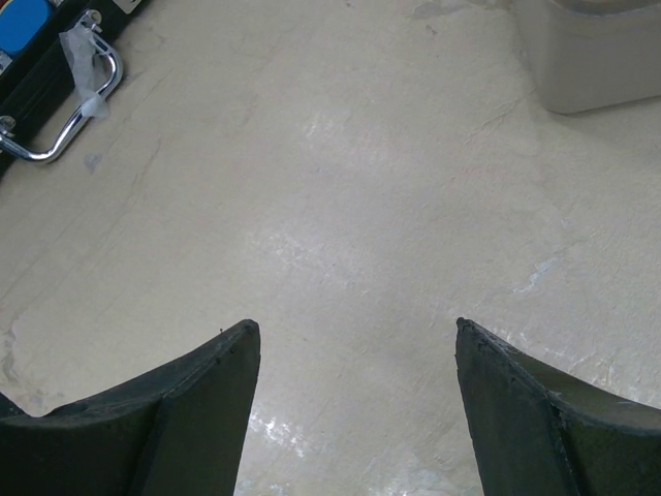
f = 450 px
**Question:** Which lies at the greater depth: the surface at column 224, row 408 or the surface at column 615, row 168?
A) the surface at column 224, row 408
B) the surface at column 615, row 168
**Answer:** B)

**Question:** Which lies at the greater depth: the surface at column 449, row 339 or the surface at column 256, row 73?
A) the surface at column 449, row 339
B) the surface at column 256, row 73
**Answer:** B)

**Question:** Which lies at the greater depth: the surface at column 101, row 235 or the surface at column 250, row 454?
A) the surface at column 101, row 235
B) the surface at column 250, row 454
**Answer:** A)

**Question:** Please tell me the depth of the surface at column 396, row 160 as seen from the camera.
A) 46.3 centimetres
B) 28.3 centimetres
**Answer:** B)

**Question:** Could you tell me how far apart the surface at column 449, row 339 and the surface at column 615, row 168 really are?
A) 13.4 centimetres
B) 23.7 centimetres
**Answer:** A)

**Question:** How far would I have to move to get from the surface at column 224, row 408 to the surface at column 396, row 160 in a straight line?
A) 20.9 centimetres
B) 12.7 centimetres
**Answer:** A)

